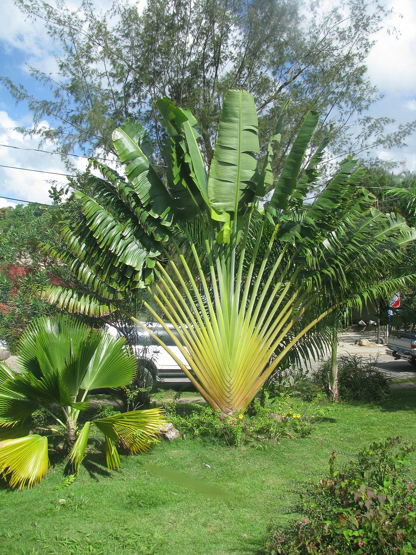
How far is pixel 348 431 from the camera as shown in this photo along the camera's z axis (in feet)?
26.8

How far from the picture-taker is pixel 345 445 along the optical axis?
289 inches

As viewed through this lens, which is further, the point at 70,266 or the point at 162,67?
the point at 162,67

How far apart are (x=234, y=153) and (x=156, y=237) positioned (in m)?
2.01

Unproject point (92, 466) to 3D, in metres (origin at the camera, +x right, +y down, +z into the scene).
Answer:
(-1.66, 2.70, 6.43)

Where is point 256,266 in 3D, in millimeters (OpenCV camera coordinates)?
(989, -225, 9250)

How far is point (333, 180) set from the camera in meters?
8.20

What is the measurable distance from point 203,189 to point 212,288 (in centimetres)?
244

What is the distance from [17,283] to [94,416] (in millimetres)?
3202

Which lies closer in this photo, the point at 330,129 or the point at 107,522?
the point at 107,522

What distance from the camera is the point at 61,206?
10.5 meters

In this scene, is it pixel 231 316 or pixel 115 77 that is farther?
pixel 115 77

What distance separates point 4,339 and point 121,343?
12.0 ft

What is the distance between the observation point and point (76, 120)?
14164mm

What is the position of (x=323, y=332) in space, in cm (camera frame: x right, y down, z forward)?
(246, 117, 954)

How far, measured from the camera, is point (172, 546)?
169 inches

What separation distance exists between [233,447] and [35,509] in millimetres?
3269

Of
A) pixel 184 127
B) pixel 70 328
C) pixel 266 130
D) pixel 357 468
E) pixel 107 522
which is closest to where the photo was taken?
pixel 357 468

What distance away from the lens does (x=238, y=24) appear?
1484 cm

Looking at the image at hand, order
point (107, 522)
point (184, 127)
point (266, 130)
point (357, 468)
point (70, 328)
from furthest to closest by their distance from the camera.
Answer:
point (266, 130), point (184, 127), point (70, 328), point (107, 522), point (357, 468)

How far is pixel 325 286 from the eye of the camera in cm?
839

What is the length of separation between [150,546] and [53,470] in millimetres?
2596

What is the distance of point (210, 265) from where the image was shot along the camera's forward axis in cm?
805
